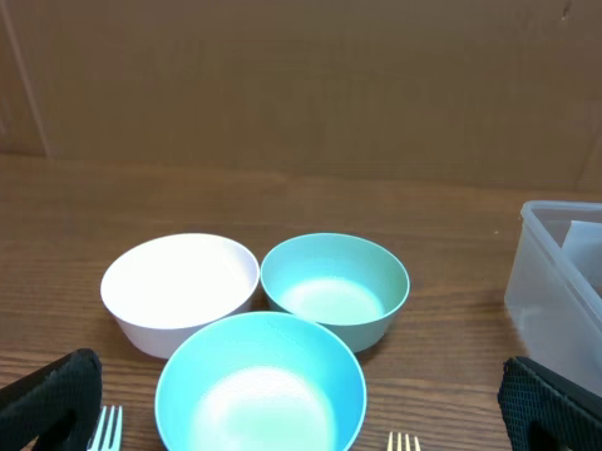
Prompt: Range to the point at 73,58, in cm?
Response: 56.3

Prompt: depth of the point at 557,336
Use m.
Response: 0.279

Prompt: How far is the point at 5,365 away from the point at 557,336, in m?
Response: 0.395

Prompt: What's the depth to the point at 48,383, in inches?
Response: 3.0

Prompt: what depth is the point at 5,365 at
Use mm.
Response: 296

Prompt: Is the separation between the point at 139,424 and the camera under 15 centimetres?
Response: nope

